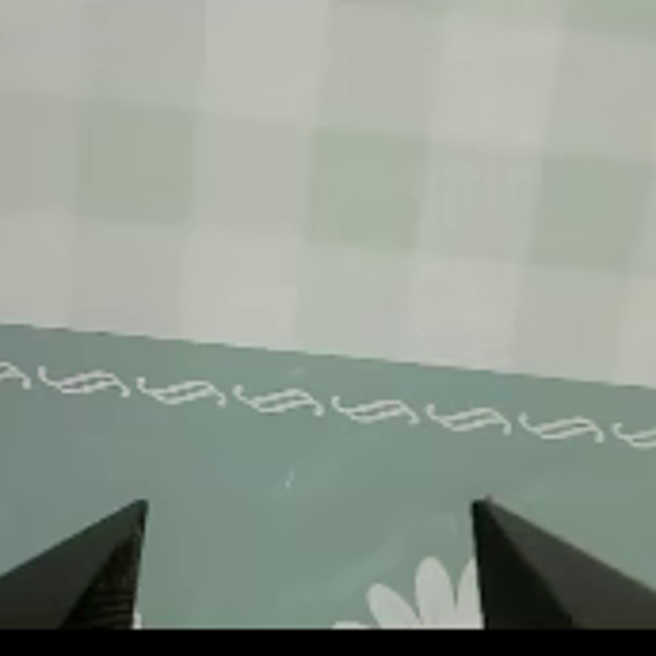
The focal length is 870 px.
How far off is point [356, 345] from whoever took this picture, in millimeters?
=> Approx. 313 mm
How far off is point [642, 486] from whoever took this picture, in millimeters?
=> Approx. 327 mm
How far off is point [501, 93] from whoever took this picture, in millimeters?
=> Approx. 302 mm
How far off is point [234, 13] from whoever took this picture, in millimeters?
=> Approx. 292 mm
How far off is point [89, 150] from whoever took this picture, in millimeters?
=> Approx. 296 mm
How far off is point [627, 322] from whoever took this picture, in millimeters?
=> Approx. 317 mm
